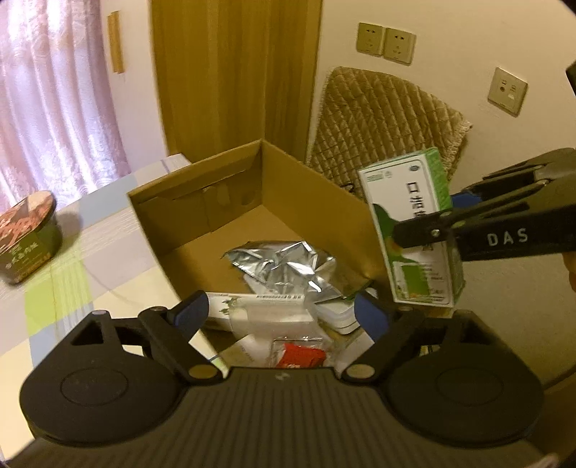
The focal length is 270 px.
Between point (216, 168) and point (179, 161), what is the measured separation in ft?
0.912

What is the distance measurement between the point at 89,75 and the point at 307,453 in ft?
4.717

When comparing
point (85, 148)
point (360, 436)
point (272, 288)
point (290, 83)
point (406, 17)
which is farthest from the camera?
point (85, 148)

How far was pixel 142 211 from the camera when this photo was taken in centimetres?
31.6

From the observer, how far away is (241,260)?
0.334 m

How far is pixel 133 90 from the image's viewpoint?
623 mm

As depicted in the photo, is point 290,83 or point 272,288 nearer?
point 272,288

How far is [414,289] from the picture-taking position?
0.619ft

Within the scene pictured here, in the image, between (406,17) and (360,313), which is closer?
(360,313)

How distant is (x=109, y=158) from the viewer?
1197mm

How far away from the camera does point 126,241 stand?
1.328 feet

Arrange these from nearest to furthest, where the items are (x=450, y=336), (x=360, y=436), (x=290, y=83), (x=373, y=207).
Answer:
(x=360, y=436) → (x=450, y=336) → (x=373, y=207) → (x=290, y=83)

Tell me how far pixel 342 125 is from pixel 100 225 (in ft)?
2.154

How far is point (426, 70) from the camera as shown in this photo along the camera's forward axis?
0.503 meters

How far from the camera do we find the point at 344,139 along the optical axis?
28.59 inches

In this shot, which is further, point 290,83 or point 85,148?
point 85,148

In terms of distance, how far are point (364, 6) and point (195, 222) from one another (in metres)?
0.695

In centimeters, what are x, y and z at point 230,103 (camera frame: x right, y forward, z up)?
(-13.4, 63.1, 32.5)

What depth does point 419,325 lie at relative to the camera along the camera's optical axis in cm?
7.9

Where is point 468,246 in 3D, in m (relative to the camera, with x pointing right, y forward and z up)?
(0.091, 0.107, -0.008)

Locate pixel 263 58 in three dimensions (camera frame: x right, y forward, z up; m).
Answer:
(-0.051, 0.606, 0.450)

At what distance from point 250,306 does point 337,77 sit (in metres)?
0.648

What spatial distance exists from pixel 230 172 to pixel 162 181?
10.5cm
